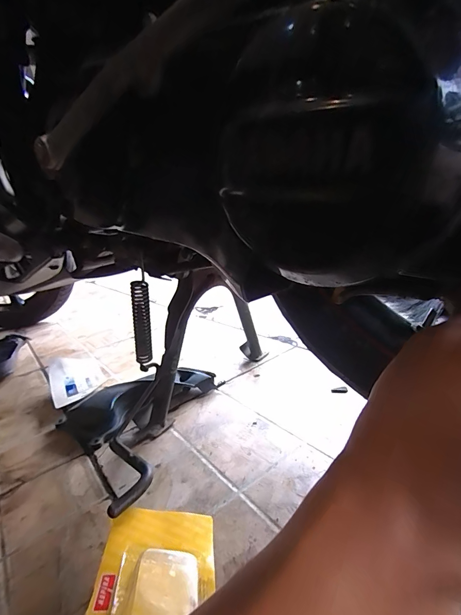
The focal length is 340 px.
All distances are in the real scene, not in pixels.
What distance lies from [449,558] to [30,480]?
463mm

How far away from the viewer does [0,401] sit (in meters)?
0.644

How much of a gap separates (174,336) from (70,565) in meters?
0.252

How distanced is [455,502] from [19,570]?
1.228 ft

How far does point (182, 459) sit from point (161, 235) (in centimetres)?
28.5

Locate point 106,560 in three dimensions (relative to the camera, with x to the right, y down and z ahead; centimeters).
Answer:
(-9.5, 19.6, 26.8)

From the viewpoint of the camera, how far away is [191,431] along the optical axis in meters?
0.467

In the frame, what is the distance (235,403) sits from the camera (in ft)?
1.717

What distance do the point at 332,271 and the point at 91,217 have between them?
0.230 m

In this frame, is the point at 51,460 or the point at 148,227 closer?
the point at 148,227

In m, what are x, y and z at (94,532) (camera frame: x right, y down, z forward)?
(-0.131, 0.216, 0.333)

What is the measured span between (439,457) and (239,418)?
402 mm

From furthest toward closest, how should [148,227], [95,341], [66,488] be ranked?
[95,341]
[66,488]
[148,227]

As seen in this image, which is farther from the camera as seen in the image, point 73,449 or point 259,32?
point 73,449

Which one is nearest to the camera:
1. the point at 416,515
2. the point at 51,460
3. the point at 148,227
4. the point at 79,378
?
the point at 416,515

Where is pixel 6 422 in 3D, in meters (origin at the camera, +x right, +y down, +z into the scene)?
(-0.362, 0.186, 0.563)

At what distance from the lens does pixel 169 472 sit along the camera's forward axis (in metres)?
0.396

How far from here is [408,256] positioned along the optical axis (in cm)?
15.8

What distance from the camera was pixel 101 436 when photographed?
466 mm

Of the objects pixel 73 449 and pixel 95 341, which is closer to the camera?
pixel 73 449

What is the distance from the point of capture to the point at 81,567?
302 mm

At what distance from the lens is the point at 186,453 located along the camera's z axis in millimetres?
425

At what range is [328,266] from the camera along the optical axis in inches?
6.58
